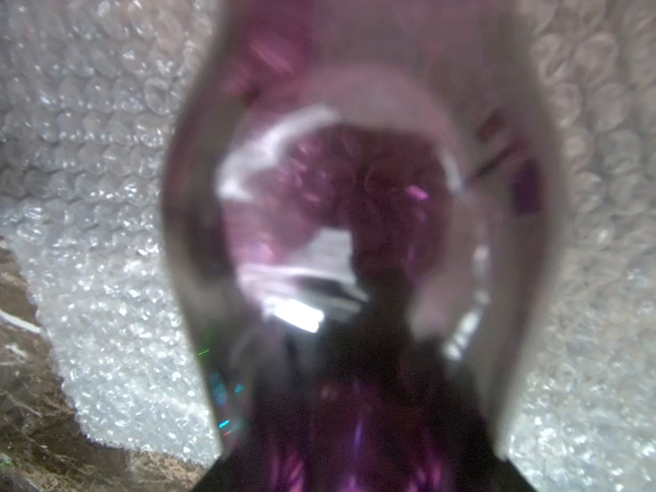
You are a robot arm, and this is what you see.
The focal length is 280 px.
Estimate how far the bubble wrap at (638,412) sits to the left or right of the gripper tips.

Close to 3.6 in to the right.

